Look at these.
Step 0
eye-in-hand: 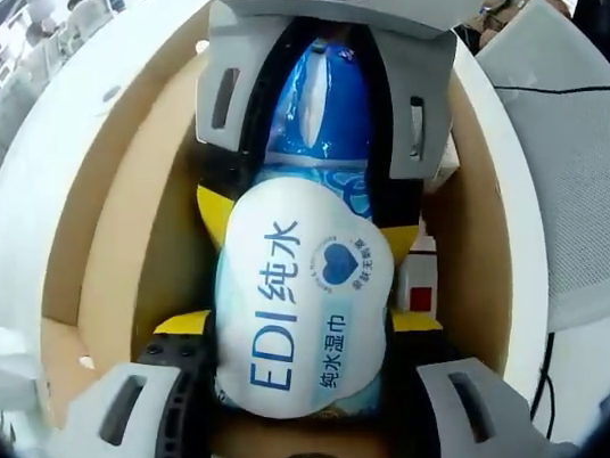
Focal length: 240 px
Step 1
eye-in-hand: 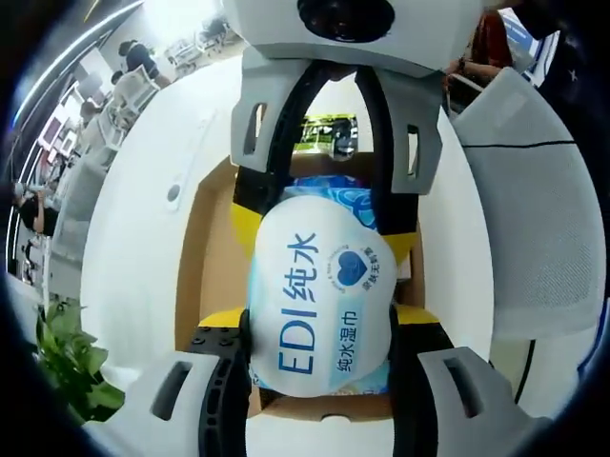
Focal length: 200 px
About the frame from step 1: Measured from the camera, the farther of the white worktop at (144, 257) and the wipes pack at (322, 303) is the white worktop.
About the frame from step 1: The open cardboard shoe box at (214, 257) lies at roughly 0.27 m from the camera.
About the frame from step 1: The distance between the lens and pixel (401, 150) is 0.08 m.
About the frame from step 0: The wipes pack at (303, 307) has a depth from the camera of 0.10 m.
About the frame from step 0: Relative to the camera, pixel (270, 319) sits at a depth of 0.10 m.
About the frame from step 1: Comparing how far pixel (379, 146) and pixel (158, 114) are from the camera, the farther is pixel (158, 114).
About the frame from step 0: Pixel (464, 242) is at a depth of 0.12 m.
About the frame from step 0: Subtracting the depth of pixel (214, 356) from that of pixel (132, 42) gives 0.22 m.
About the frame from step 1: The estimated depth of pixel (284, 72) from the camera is 0.07 m.
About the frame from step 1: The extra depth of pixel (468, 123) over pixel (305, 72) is 0.21 m.
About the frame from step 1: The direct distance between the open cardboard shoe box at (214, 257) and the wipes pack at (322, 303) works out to 0.24 m.
